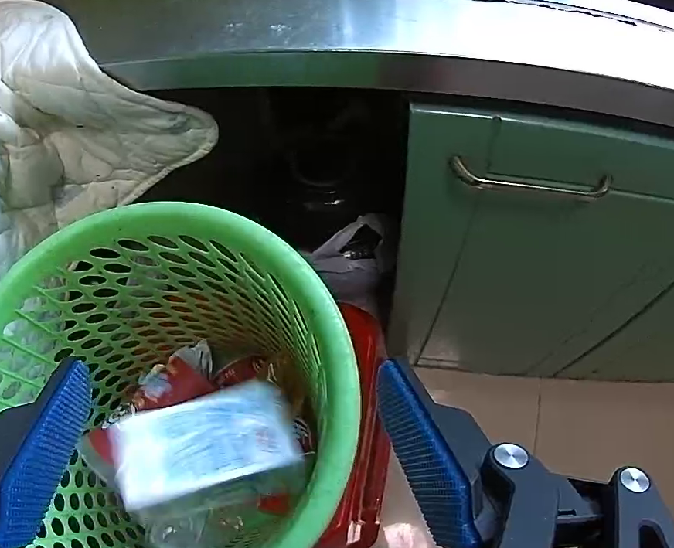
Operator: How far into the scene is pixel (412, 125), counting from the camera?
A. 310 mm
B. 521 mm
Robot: A
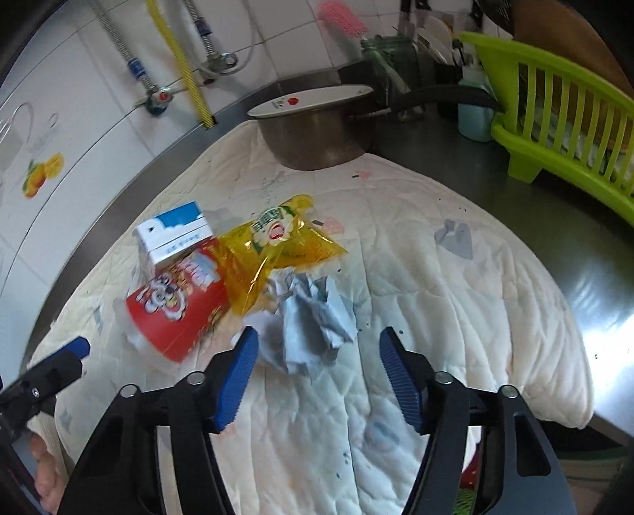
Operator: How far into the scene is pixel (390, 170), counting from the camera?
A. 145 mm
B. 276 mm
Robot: B
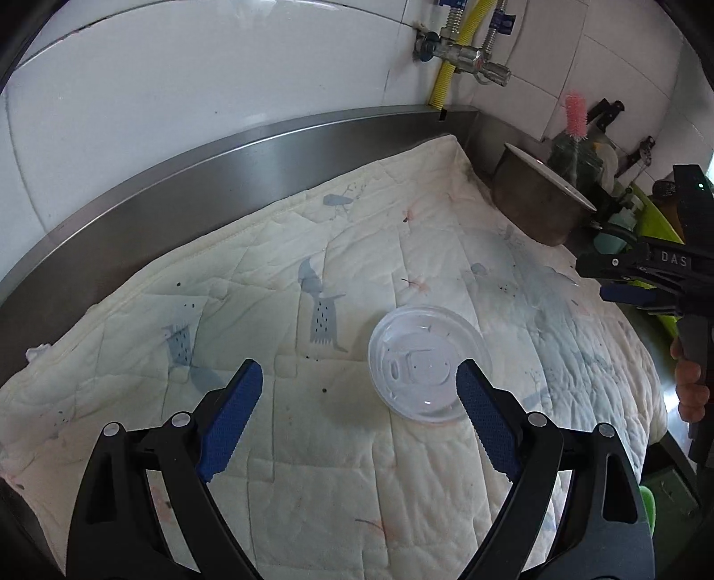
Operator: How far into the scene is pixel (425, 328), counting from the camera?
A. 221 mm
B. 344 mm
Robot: A
